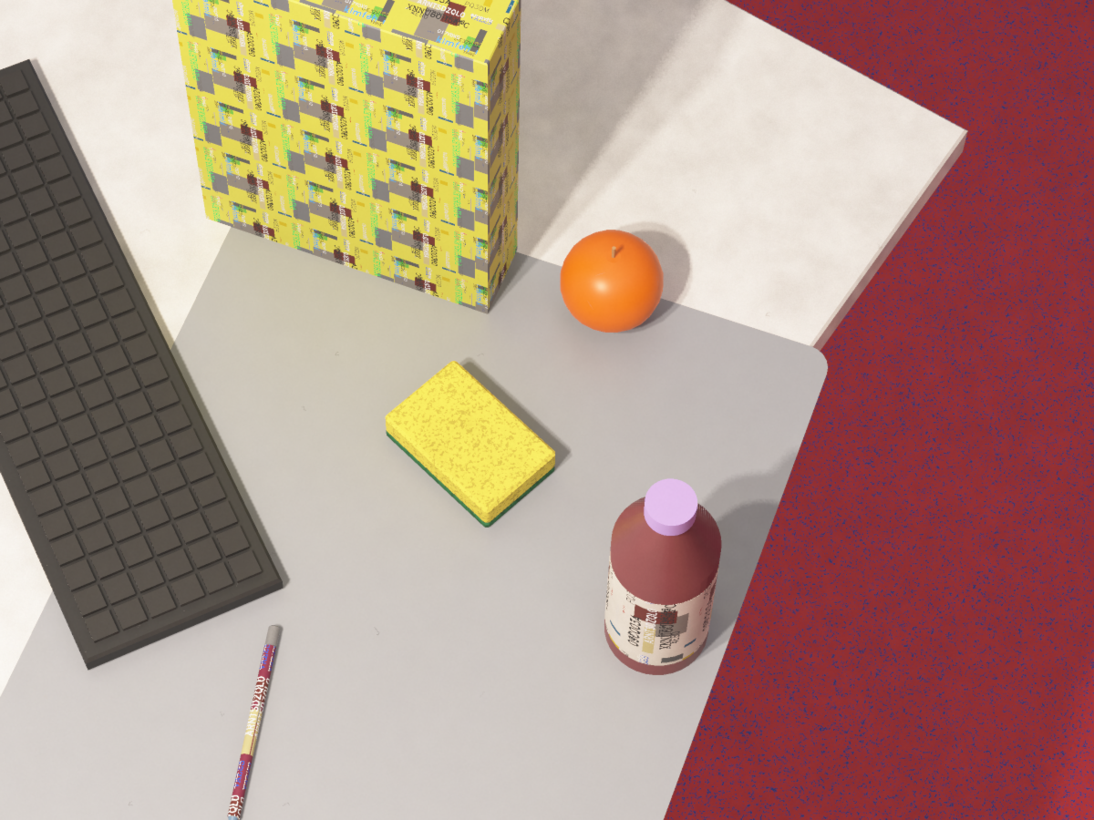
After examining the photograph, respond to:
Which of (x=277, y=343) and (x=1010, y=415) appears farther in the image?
(x=1010, y=415)

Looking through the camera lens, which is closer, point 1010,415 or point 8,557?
point 8,557

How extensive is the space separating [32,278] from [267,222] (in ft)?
0.52

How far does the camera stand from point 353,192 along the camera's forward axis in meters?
1.89

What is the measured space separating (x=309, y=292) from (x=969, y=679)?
1.03m

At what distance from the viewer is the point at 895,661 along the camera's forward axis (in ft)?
9.10

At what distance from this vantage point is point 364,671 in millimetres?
1833

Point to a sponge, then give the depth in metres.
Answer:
[470,444], 1.882 metres

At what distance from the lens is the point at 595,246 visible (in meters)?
1.91

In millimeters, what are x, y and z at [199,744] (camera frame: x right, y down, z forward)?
(-211, 203, 1808)

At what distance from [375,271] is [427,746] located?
1.097ft

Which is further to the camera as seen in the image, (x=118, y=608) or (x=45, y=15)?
(x=45, y=15)

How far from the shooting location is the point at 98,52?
80.72 inches

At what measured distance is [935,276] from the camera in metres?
2.97

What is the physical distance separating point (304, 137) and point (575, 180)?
0.759ft

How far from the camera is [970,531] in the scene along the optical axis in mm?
2839

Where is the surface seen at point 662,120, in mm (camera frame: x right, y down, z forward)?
(78, -197, 2031)

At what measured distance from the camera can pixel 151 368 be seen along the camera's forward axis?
191.3 centimetres
